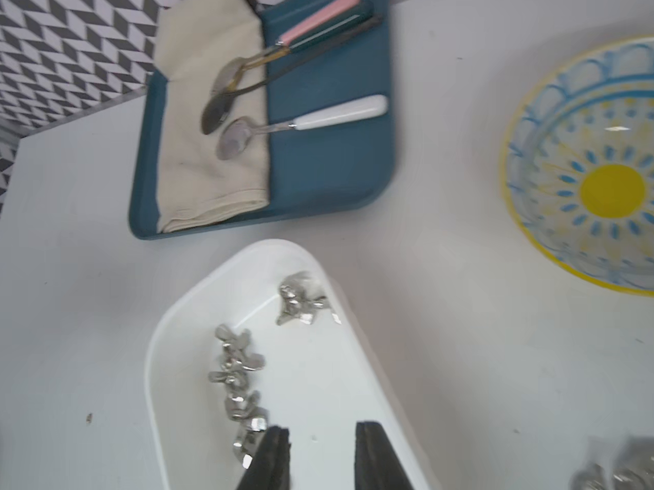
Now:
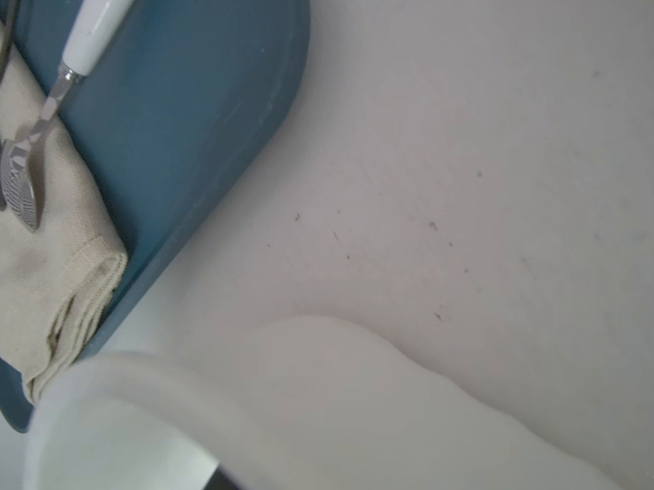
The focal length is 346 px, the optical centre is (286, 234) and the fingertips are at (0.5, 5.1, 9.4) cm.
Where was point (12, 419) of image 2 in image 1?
[133, 227]
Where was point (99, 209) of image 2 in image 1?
[266, 178]
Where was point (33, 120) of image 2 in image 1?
[257, 122]
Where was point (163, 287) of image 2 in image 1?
[274, 225]
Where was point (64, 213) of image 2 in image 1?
[251, 169]
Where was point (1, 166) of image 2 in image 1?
[226, 122]
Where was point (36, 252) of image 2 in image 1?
[216, 168]
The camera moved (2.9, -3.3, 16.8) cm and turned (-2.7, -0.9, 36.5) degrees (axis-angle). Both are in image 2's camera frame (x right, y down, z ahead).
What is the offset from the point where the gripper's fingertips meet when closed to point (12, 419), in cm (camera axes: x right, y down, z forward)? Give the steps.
In image 1: (133, 227)
Lens distortion: small
Corrected for the turn = (133, 227) rotated by (2.7, 0.9, -36.5) degrees = (160, 302)
Parallax in x = 160 - 12 = 148 px
Pixels from centre = 160 - 286 = -126 px
Depth = (focal length * move right - pixels from centre * move ahead) / parallax = (346 * 2.9 - (-126) * 16.8) / 148 = (1003.4 - (-2116.8)) / 148 = 3120.2 / 148 = 21.1 cm
Right of the camera ≈ -16.9 cm
Down from the camera ≈ 10.6 cm
From the fingertips = (right, down, depth) - fingertips = (-16.9, 10.6, 21.1) - (0.5, 5.1, 9.4) = (-17.4, 5.5, 11.7) cm
Between the fingers? no
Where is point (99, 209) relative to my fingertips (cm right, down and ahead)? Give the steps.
In image 1: (266, 178)
Lens distortion: small
Corrected for the turn = (266, 178) rotated by (2.7, 0.9, -36.5) degrees = (236, 184)
Parallax in x = 236 - 99 = 137 px
Pixels from centre = 236 - 286 = -50 px
Depth = (focal length * move right - pixels from centre * move ahead) / parallax = (346 * 2.9 - (-50) * 16.8) / 137 = (1003.4 - (-840)) / 137 = 1843.4 / 137 = 13.5 cm
Right of the camera = (x - centre x) * depth / focal length = (99 - 286) * 13.5 / 346 = -7.3 cm
Down from the camera = (y - centre y) * depth / focal length = (209 - 234) * 13.5 / 346 = -1.0 cm
From the fingertips = (right, down, depth) - fingertips = (-7.3, -1.0, 13.5) - (0.5, 5.1, 9.4) = (-7.8, -6.1, 4.1) cm
Between the fingers? no
